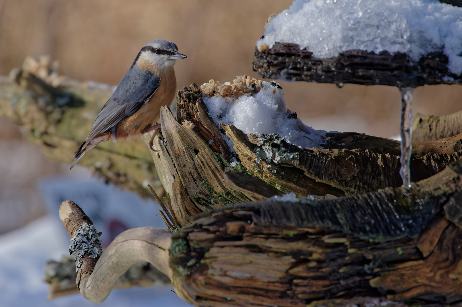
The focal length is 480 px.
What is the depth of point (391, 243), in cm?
21.9
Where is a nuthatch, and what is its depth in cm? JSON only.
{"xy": [137, 96], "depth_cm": 38.1}
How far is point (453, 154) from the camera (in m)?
0.28
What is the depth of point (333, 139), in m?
0.30
